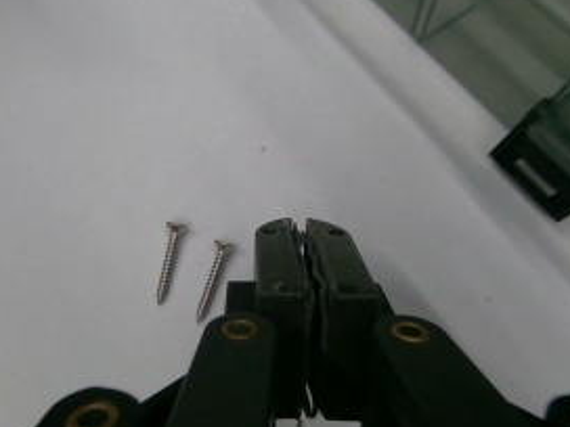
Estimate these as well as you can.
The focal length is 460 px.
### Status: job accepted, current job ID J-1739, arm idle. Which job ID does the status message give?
The status message gives job ID J-1739.

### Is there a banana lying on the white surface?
No, there isn't.

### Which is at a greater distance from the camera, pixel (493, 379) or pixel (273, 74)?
Pixel (273, 74).

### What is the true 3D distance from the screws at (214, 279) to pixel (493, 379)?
~8.0 cm.

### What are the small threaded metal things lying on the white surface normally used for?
They are screws, normally used to fasten materials such as wood together.

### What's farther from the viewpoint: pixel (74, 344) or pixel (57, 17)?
Pixel (57, 17).

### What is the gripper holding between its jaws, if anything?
Nothing that I can see.

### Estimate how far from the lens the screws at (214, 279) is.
~13.3 cm.

